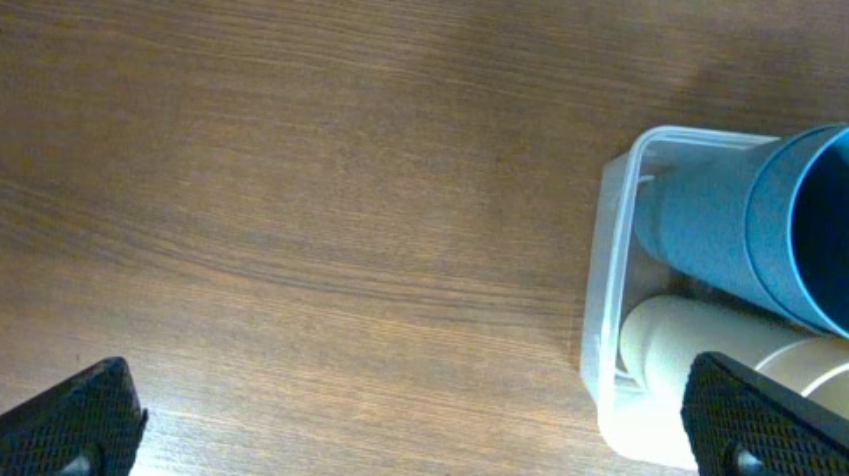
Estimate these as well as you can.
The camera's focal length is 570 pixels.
[INFO] estimated depth of the blue cup at x=821, y=223: 29.8 centimetres
[INFO] the blue cup at x=821, y=223 side-to-side offset: right: 21.3 centimetres
